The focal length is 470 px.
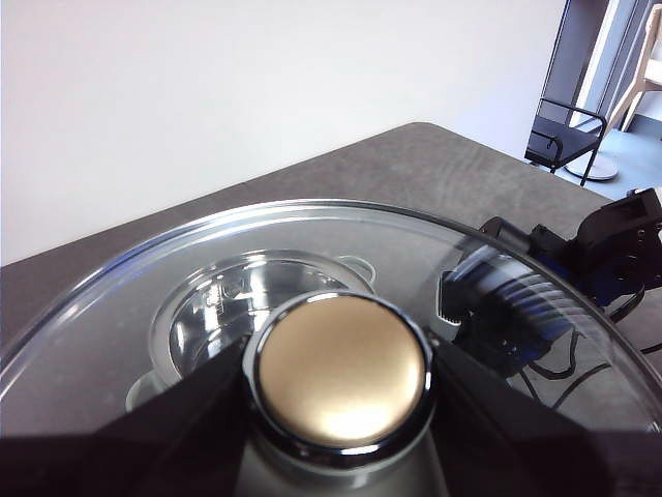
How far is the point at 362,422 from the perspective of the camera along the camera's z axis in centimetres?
9.0

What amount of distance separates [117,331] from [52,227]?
28.70 inches

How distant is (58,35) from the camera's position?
65.7 cm

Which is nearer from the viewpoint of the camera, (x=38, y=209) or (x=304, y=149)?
(x=38, y=209)

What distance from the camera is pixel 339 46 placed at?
988 millimetres

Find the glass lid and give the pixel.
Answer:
[133,279]

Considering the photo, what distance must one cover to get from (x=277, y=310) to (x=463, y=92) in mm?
1386

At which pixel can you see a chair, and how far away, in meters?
[565,135], 2.088 meters

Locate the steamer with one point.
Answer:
(223, 312)

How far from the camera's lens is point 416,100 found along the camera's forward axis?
1239mm

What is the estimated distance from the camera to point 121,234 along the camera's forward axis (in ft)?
2.754

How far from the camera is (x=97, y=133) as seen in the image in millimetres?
756

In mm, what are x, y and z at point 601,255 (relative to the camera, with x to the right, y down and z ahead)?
(211, 5, 379)

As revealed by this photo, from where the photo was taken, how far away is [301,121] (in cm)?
102.0

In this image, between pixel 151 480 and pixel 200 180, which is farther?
pixel 200 180

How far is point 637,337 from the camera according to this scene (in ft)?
2.168

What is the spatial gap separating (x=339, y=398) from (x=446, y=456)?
3.1cm

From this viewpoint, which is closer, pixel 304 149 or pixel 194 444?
pixel 194 444

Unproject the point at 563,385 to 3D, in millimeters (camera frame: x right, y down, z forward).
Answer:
(79, 48, 166)

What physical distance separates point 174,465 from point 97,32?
0.774 meters
